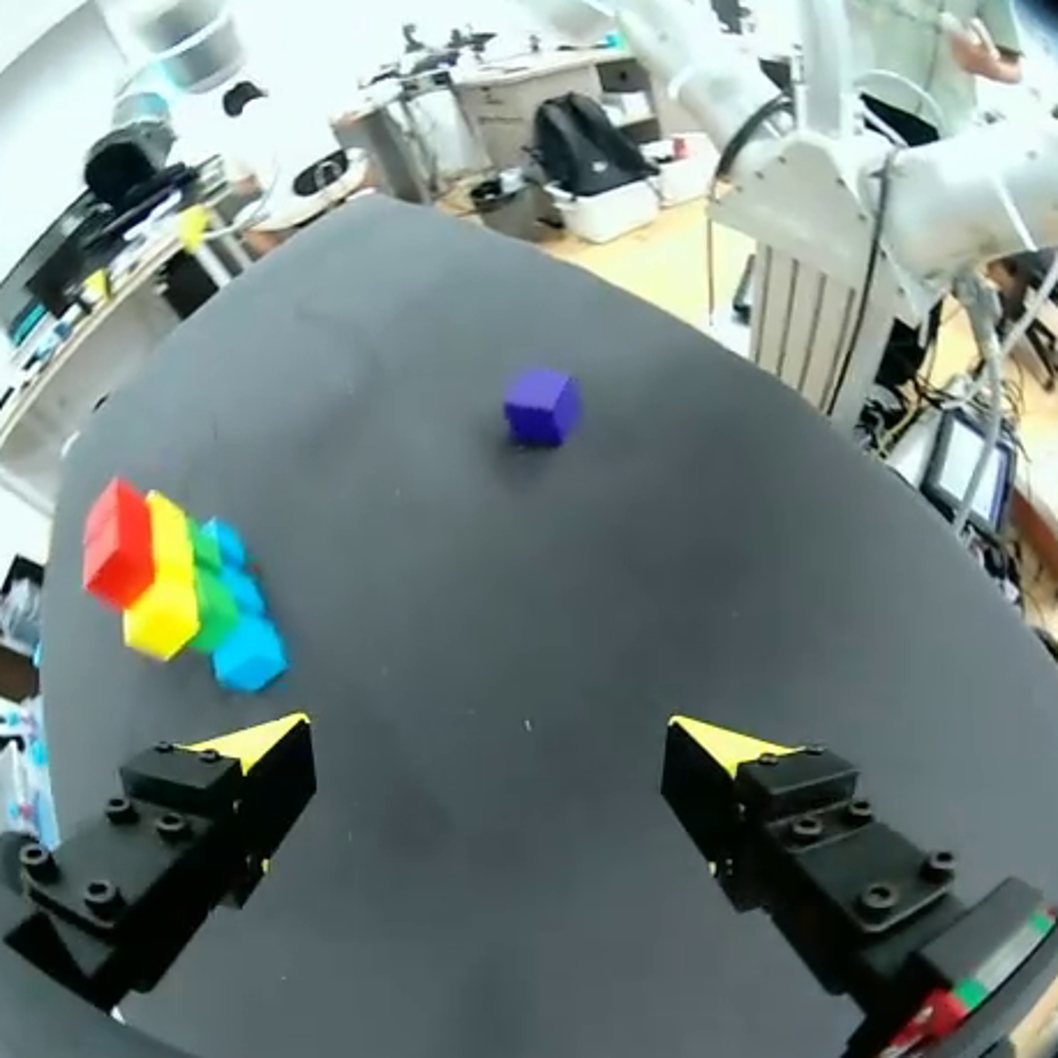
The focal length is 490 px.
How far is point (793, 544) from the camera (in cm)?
20.3
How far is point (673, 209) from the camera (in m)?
1.624
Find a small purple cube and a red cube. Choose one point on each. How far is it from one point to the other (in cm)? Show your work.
Small purple cube: pixel (544, 407), depth: about 24.9 cm
Red cube: pixel (118, 525), depth: about 18.9 cm
Gap in the image plane: about 22.0 cm
Depth gap = 24.9 - 18.9 = 6.0 cm
Distance = sqrt(gap in the image plane^2 + depth gap^2) = sqrt(22.0^2 + 6.0^2) = 22.8 cm
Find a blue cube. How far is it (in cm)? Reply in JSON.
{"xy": [250, 657], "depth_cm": 23.9}
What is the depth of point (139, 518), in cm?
21.1
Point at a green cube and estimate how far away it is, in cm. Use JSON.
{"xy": [215, 604], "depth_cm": 23.5}
